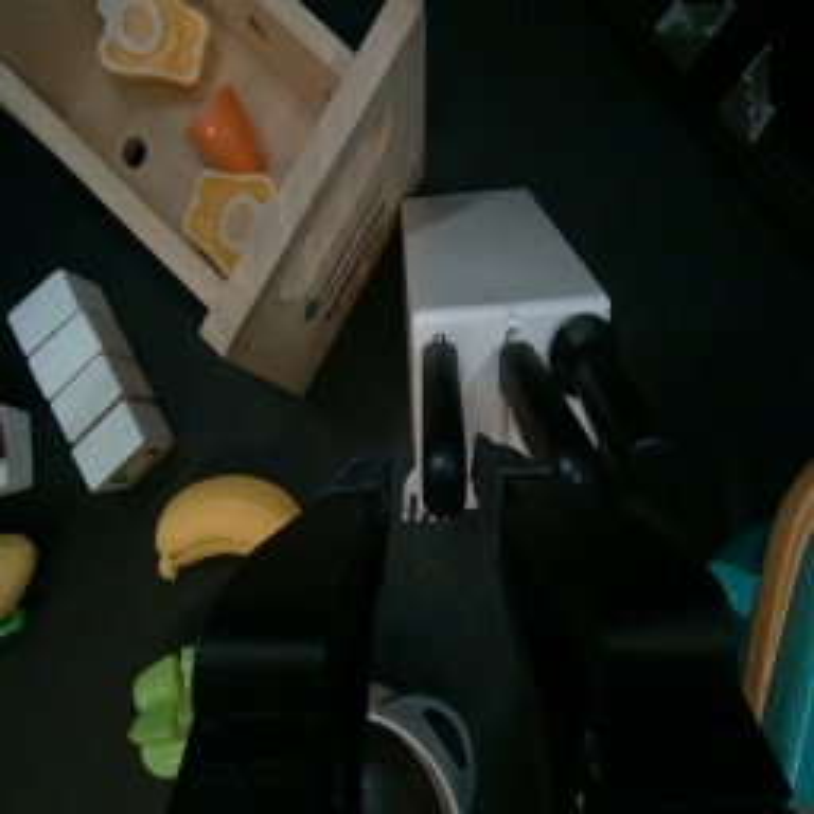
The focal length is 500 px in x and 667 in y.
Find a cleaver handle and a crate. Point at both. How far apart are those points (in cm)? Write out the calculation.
Cleaver handle: pixel (440, 408), depth ~ 14.5 cm
Crate: pixel (275, 144), depth ~ 30.6 cm
Gap in the image plane ~ 15.1 cm
Depth gap = 30.6 - 14.5 = 16.1 cm
Straight-line distance = sqrt(gap in the image plane**2 + depth gap**2) = sqrt(15.1**2 + 16.1**2) = 22.1 cm
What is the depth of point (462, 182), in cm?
31.4
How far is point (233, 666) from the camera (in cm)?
7.0
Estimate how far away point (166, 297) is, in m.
0.313
